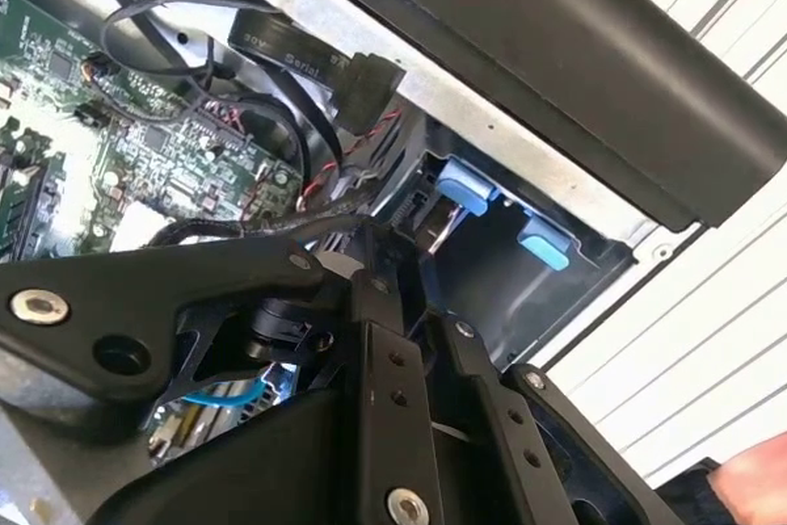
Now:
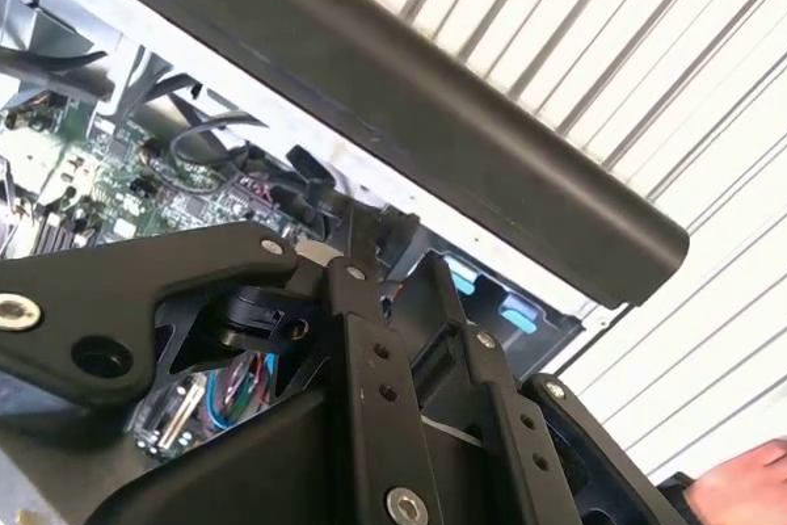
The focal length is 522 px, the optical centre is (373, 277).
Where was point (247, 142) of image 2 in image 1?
[211, 55]
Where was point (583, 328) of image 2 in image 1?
[634, 261]
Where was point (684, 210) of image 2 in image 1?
hidden
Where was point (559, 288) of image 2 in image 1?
[607, 201]
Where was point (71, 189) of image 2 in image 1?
[13, 120]
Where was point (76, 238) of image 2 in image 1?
[15, 175]
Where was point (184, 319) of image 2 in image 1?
on the gripper
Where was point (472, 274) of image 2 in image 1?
[485, 190]
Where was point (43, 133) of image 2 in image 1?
out of view
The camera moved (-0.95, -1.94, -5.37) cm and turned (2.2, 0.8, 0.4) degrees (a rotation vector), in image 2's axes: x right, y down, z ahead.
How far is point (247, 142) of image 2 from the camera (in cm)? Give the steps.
In image 1: (211, 55)
Lens distortion: small
Corrected for the turn = (211, 55) rotated by (-2.2, -0.8, -0.4) degrees = (204, 79)
Shift in y = 79 - 142 = -63 px
Pixels from centre = 79 - 277 = -198 px
Depth = (focal length * move down - pixels from centre * move ahead) / shift = (522 * (-1.94) - (-198) * (-5.37)) / (-63) = (-1012.68 - 1063.26) / (-63) = -2075.94 / (-63) = 33.0 cm
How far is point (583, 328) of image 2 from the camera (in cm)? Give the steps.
In image 1: (634, 261)
Lens distortion: small
Corrected for the turn = (634, 261) rotated by (-2.2, -0.8, -0.4) degrees = (625, 279)
Shift in y = 279 - 328 = -49 px
Pixels from centre = 279 - 277 = 2 px
Depth = (focal length * move down - pixels from centre * move ahead) / shift = (522 * (-1.94) - 2 * (-5.37)) / (-49) = (-1012.68 - (-10.74)) / (-49) = -1001.94 / (-49) = 20.4 cm
